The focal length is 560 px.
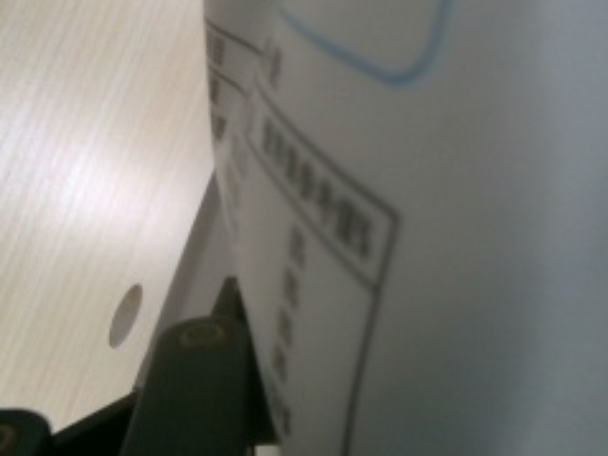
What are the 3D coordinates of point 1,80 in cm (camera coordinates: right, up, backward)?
(-11.4, 5.6, -21.4)

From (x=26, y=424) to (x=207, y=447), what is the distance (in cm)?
2.6

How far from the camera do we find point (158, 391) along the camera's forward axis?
2.99 inches

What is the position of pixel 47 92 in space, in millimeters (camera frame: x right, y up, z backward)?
(-111, 59, -244)

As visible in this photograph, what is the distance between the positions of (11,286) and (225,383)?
0.22m

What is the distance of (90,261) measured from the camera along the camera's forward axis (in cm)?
33.7

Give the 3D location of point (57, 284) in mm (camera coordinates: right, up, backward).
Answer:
(-131, -30, -305)

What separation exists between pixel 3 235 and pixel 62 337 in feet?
0.34

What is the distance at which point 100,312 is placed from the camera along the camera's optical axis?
14.73 inches

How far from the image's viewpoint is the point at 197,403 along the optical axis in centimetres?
7.3

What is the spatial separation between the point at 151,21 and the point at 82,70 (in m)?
0.07

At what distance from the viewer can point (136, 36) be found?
30.8cm

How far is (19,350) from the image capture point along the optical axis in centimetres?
28.6

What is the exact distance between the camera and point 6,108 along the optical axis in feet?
0.72

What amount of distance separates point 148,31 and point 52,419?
0.786 ft

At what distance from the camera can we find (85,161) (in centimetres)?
29.5

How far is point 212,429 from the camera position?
0.226 ft

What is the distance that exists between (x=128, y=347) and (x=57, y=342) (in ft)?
0.41
